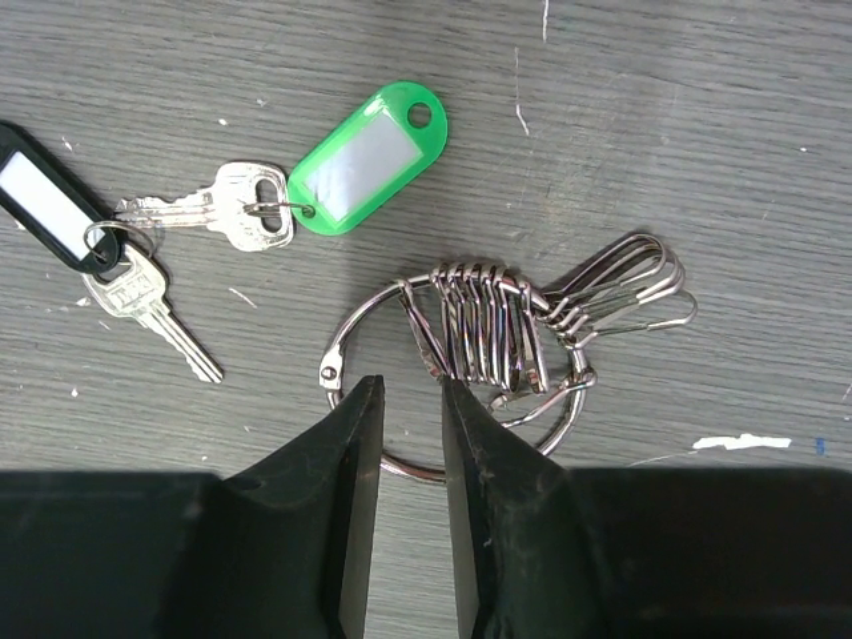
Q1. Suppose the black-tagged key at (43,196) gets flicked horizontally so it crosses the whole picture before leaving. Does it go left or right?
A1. right

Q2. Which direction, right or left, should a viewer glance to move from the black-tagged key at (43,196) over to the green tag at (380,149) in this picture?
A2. right

